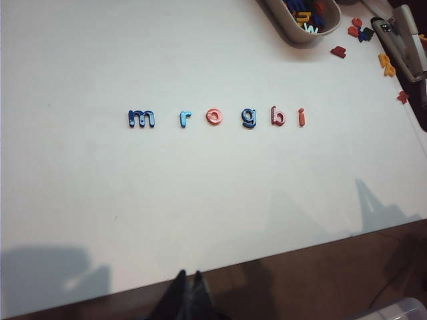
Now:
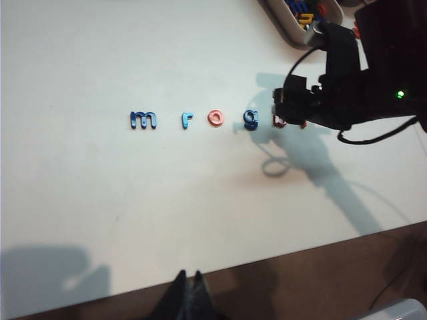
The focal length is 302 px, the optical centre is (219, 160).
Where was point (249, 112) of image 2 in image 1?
[247, 110]
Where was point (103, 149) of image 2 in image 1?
[101, 148]
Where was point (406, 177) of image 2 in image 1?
[405, 174]
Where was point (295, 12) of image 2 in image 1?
[293, 10]
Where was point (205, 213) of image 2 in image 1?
[204, 211]
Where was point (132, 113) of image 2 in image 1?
[130, 111]
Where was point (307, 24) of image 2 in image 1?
[305, 22]
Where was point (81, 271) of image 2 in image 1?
[80, 270]
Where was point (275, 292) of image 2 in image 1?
[275, 291]
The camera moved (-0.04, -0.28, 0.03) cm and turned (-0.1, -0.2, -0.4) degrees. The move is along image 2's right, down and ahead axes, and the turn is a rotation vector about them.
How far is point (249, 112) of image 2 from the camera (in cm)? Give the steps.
Same point in image 1: (247, 110)
Lens distortion: small
Corrected for the turn = (247, 110) rotated by (0.1, 0.2, 0.4) degrees = (248, 110)
Disparity in y = 110 - 112 = -2 px, too small to triangulate
Depth ≈ 47.9 cm
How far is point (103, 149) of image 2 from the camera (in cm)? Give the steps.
Same point in image 1: (101, 148)
Lens distortion: small
Corrected for the turn = (101, 148) rotated by (0.1, 0.2, 0.4) degrees = (102, 147)
Disparity in y = 147 - 149 = -2 px, too small to triangulate
Depth ≈ 38.9 cm
